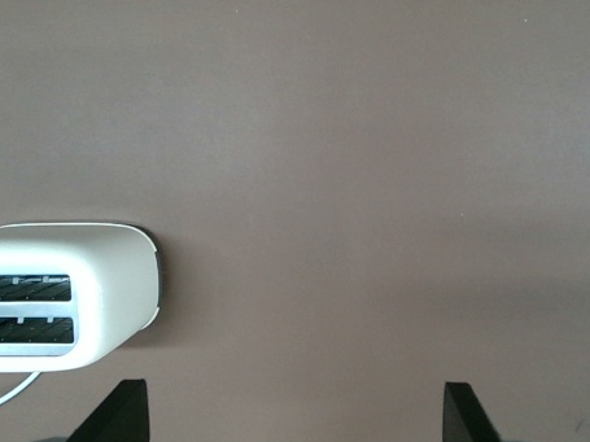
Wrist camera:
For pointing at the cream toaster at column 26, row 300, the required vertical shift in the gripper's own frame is down.
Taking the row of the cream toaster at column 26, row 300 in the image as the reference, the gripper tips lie below it.
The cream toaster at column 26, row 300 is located 391 mm from the end effector's fingertips.
